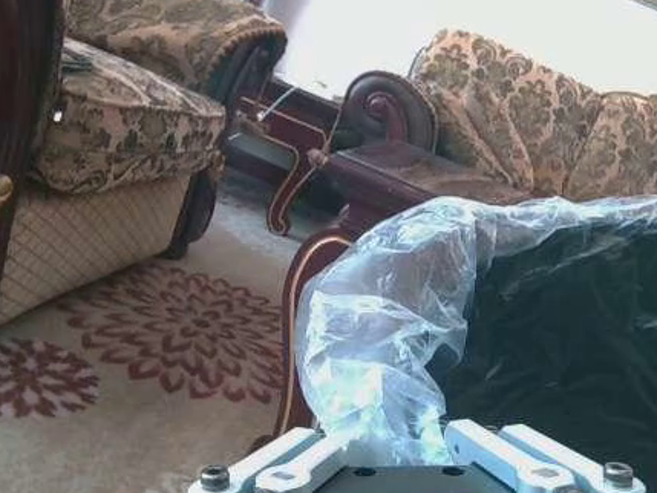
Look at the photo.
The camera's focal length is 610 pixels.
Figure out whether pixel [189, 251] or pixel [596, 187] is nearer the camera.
pixel [189, 251]
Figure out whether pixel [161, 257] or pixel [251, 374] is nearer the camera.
pixel [251, 374]
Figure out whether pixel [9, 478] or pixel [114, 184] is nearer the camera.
pixel [9, 478]
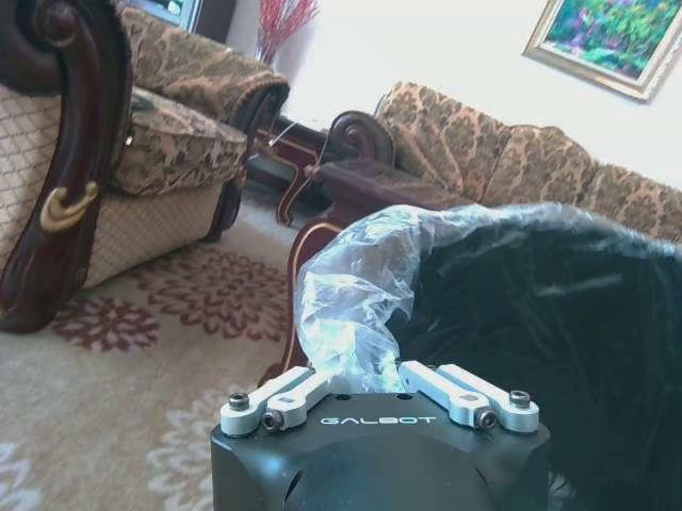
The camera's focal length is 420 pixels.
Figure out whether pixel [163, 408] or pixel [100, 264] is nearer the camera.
pixel [163, 408]
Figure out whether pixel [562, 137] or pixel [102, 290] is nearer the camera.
pixel [102, 290]
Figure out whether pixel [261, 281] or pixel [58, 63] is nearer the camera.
pixel [58, 63]
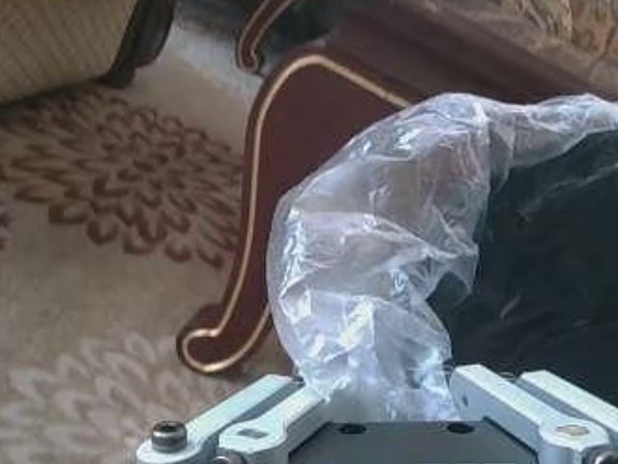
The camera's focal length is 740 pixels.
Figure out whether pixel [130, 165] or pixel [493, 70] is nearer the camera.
pixel [493, 70]
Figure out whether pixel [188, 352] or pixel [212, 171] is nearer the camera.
pixel [188, 352]
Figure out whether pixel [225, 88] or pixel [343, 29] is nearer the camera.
pixel [343, 29]
